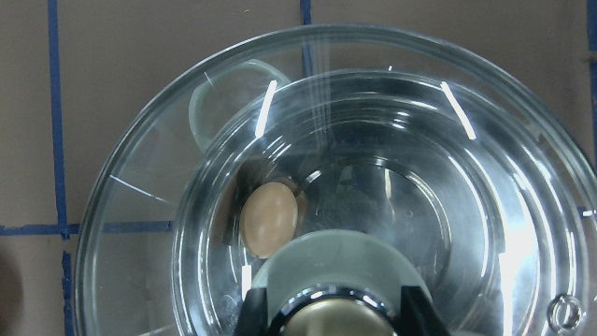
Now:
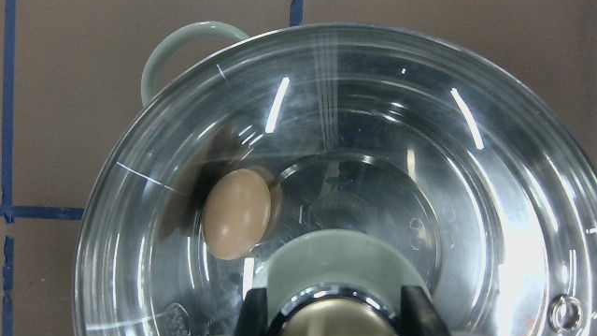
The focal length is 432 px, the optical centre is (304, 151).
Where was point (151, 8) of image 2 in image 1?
[179, 43]
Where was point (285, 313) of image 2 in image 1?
moved
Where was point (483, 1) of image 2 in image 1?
[470, 17]
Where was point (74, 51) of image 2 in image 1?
[113, 85]
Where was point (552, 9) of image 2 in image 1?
[532, 20]
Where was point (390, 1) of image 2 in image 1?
[389, 22]
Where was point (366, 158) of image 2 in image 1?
[378, 161]
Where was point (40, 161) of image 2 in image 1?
[89, 183]
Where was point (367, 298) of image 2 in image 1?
moved
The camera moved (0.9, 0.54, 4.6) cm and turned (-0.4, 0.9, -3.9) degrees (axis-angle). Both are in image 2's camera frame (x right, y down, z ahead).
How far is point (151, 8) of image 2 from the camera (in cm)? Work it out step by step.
Same point in image 1: (179, 43)
Lens distortion: small
Corrected for the turn = (179, 43) rotated by (0.4, -0.9, 3.9) degrees = (179, 31)
Parallax in x = 179 - 151 = 28 px
Pixels from centre = 179 - 304 = -125 px
Depth = (focal length * move right - pixels from centre * move ahead) / parallax = (432 * 0.9 - (-125) * 4.6) / 28 = (388.8 - (-575)) / 28 = 963.8 / 28 = 34.4 cm
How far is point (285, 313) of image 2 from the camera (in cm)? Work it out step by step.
Same point in image 1: it moved, so can't triangulate
Depth ≈ 14.1 cm
